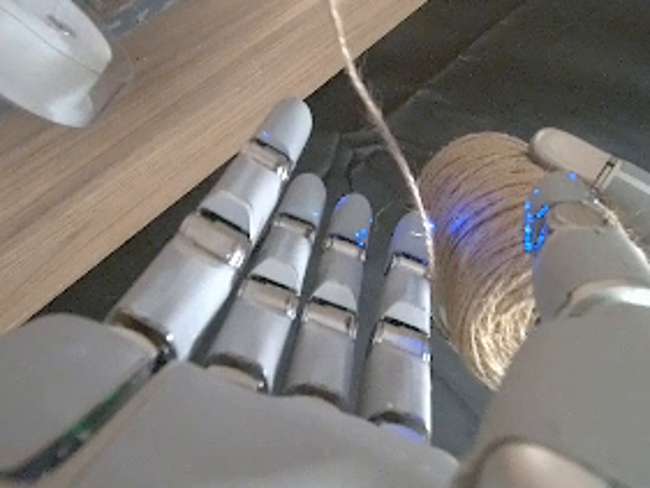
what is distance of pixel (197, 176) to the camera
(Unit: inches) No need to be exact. Its depth is about 20 in.
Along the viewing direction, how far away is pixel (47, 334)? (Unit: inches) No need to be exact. I'd estimate 3 in.
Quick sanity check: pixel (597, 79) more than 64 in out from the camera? No.
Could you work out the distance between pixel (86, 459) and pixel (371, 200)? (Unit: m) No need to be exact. The distance is about 0.50 m.
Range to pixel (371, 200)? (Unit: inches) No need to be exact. I'd say 22 in.
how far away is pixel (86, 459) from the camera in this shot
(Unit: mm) Around 61 mm.
